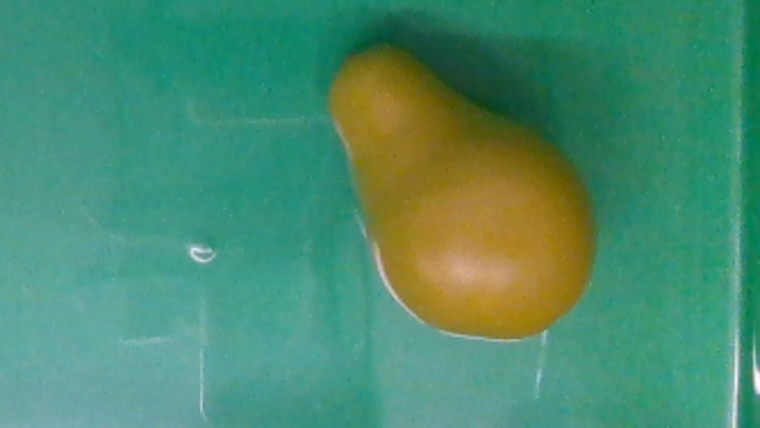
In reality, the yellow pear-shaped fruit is 5.9 cm wide.
